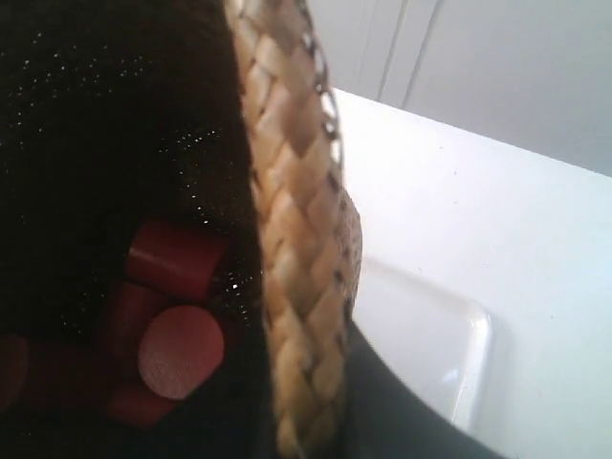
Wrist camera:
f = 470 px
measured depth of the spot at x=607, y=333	47.6 cm
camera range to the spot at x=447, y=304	48.3 cm
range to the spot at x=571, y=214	57.4 cm
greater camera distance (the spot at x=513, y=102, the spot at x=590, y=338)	The spot at x=513, y=102
